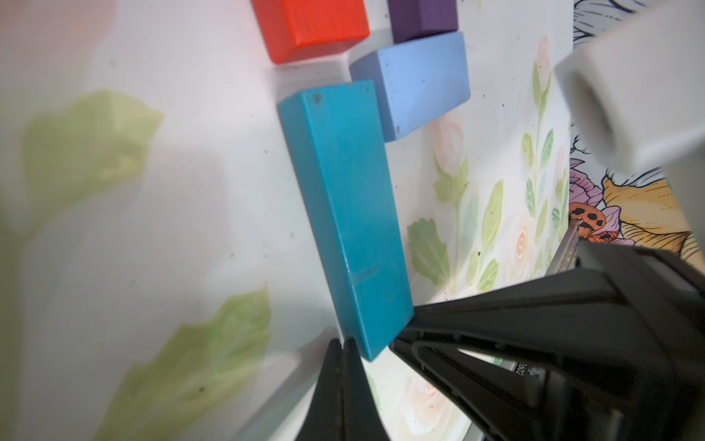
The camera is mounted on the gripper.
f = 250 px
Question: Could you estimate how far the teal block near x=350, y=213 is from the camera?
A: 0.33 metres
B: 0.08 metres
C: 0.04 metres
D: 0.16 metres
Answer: B

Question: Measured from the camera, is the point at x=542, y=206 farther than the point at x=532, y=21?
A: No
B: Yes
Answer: B

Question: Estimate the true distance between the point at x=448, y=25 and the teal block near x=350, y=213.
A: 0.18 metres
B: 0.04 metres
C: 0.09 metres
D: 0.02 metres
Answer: C

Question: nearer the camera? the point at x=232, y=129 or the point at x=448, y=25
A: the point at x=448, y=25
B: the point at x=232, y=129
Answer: B

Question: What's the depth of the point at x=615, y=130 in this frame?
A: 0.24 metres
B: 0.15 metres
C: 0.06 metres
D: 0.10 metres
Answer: C

